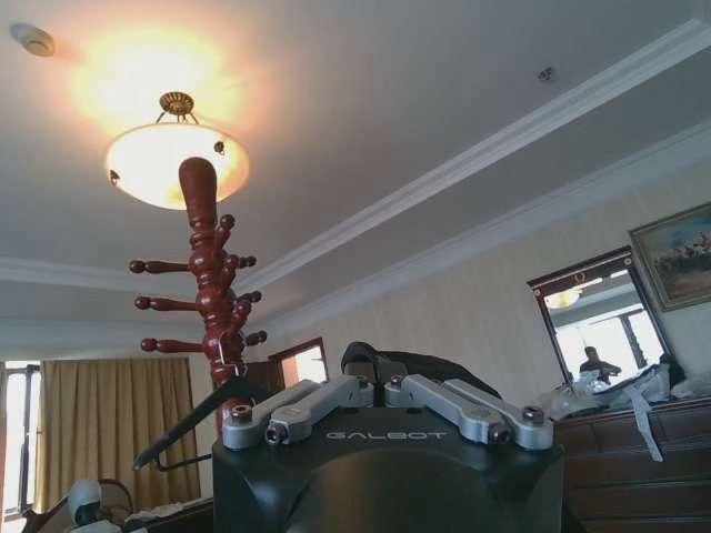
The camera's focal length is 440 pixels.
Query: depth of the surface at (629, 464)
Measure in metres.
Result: 2.533 metres
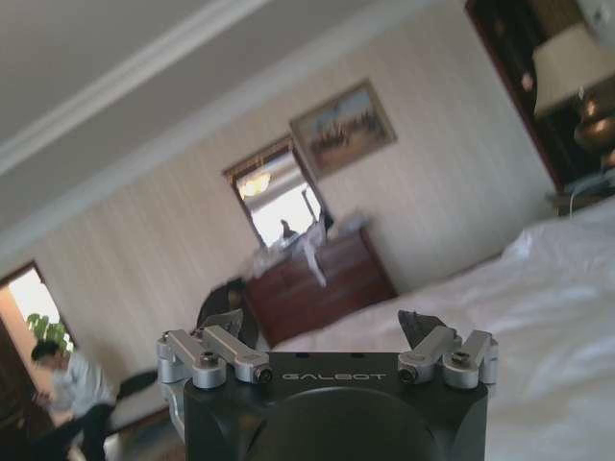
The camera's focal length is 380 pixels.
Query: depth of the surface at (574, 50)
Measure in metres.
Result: 1.803 metres
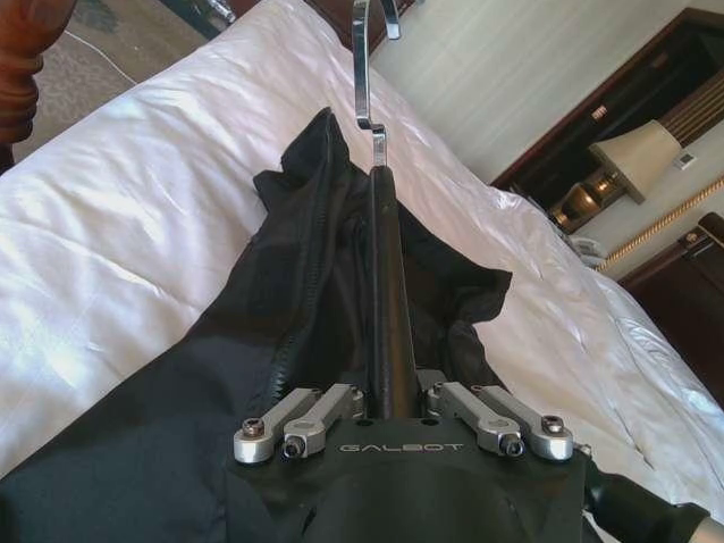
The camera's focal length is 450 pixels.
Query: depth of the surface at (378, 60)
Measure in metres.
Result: 3.287 metres
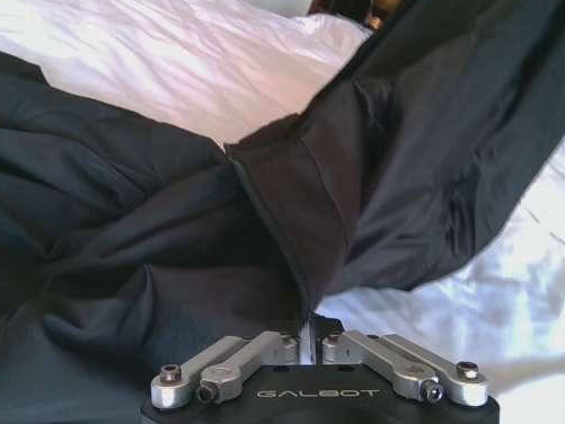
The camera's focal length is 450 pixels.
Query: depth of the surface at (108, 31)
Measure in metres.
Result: 0.746 metres
